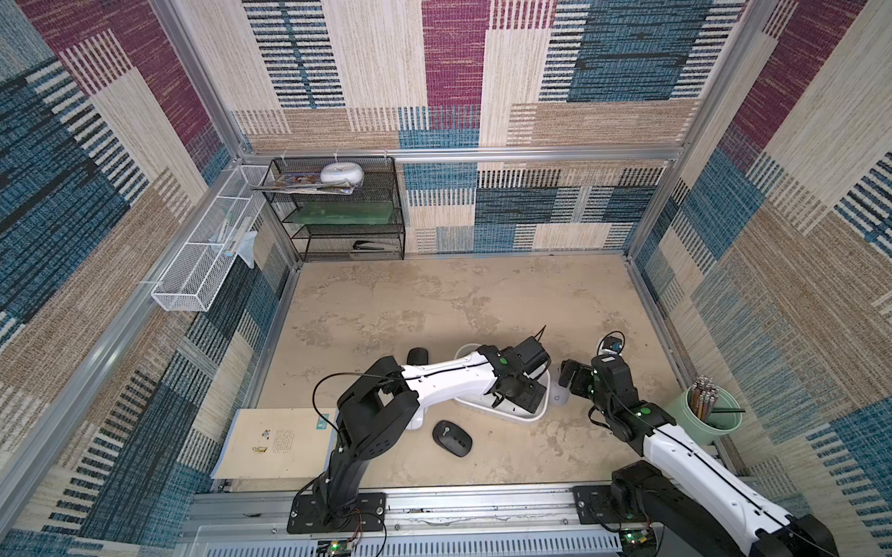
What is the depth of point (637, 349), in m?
1.00
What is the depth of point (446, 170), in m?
1.02
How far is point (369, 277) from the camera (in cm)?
117.5
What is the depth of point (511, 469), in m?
0.81
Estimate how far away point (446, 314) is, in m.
1.09
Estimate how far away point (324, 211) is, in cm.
99.7
